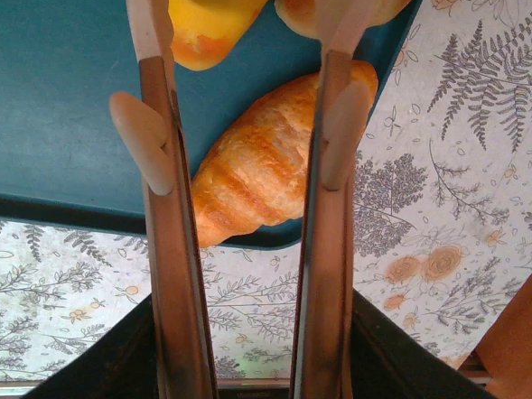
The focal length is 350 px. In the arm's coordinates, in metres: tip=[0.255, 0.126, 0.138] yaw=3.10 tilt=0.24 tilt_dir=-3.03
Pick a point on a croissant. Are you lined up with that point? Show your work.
Croissant: pixel (252, 172)
Where the gripper would land: (203, 166)
Error right in the image ~ 0.022 m
Error up in the image ~ 0.003 m
Image right, in the arm's axes = (cos(yaw), sin(yaw)) = (cos(3.10), sin(3.10)) = (-0.999, 0.042)
Image up, in the arm's axes = (-sin(yaw), cos(yaw)) = (-0.042, -0.999)
Move = error right * image right + error up * image up = 0.022 * (-0.999, 0.042) + 0.003 * (-0.042, -0.999) = (-0.022, -0.002) m
Goal = tip + move = (0.255, 0.126) + (-0.022, -0.002) = (0.233, 0.124) m
Length of the move = sqrt((-0.022)**2 + (-0.002)**2) = 0.022 m
Lined up (within 0.02 m)? 0.022 >= 0.02, so no
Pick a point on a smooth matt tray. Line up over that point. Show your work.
Smooth matt tray: pixel (44, 100)
Where the gripper would land: (203, 166)
Error right in the image ~ -0.075 m
Error up in the image ~ 0.038 m
Image right, in the arm's axes = (cos(yaw), sin(yaw)) = (cos(3.10), sin(3.10)) = (-0.999, 0.042)
Image up, in the arm's axes = (-sin(yaw), cos(yaw)) = (-0.042, -0.999)
Move = error right * image right + error up * image up = -0.075 * (-0.999, 0.042) + 0.038 * (-0.042, -0.999) = (0.073, -0.041) m
Goal = tip + move = (0.255, 0.126) + (0.073, -0.041) = (0.328, 0.085) m
Length of the move = sqrt(0.073**2 + (-0.041)**2) = 0.084 m
Already lined up (within 0.02 m)? 0.084 >= 0.02, so no
